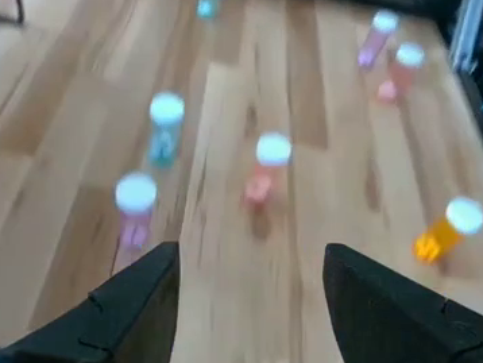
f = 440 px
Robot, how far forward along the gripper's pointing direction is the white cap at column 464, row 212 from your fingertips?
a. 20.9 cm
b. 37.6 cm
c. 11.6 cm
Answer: a
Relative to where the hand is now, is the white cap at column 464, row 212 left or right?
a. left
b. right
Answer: b
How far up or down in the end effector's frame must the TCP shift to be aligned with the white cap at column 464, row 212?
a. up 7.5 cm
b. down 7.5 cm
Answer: b
